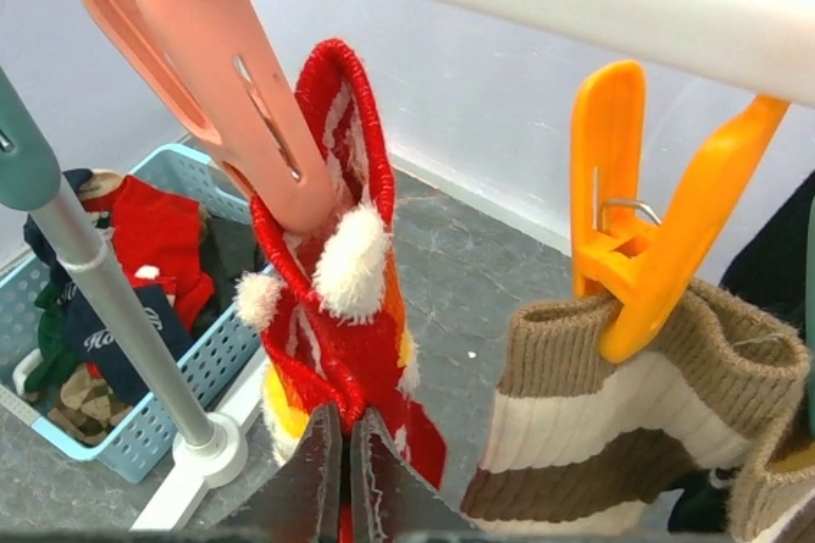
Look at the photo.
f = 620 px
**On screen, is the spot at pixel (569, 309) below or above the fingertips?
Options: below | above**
above

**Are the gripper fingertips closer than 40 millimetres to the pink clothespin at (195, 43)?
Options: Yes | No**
No

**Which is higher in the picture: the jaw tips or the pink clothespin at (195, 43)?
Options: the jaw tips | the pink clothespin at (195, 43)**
the pink clothespin at (195, 43)

